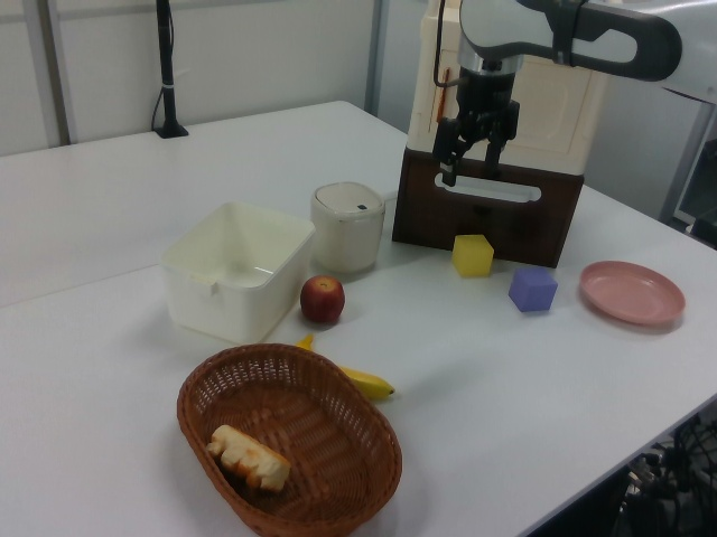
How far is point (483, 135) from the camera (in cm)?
97.4
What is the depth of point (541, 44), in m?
0.706
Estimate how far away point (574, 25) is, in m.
0.673
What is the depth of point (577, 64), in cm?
68.9
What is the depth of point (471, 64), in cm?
88.9
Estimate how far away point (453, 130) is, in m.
0.923
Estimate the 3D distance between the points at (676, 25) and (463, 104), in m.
0.344
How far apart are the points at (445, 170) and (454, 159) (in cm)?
2.6
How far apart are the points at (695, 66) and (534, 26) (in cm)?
16.1
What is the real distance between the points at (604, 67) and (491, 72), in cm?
23.2
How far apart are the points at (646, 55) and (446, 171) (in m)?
0.374
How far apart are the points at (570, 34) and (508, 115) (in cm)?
31.6
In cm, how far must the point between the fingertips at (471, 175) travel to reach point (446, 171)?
6.1
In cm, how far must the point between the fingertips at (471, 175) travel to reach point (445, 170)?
6.1
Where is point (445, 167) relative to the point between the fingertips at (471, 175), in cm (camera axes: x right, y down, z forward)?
-4.4, -0.5, -4.4
